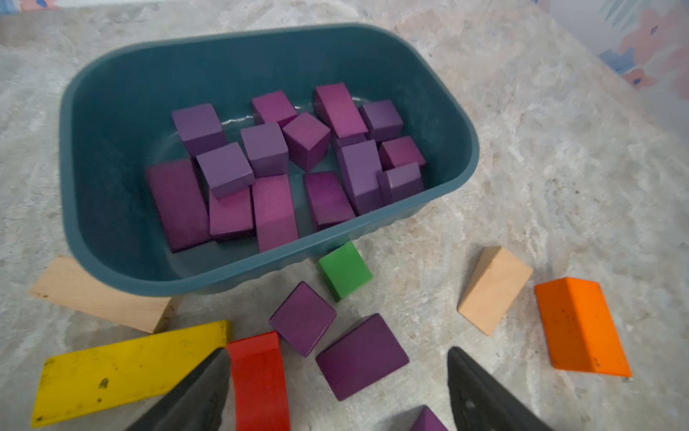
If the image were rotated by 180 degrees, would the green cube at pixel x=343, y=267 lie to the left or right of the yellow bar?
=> Left
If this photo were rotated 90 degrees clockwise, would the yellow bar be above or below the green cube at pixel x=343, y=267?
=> Above
